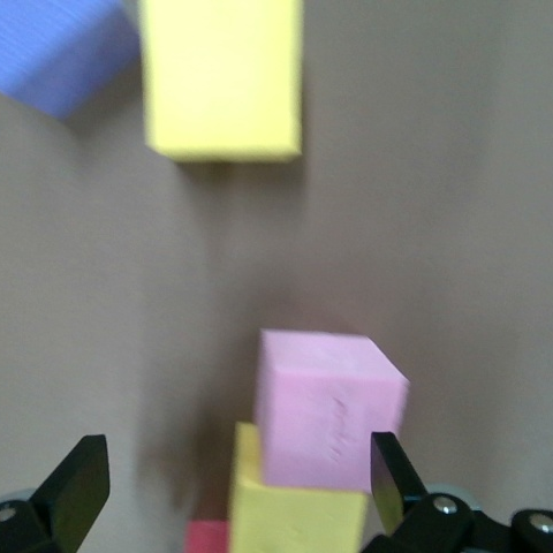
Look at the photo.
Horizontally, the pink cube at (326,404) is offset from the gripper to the right.
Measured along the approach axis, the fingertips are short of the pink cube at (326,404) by 2.4 centimeters.
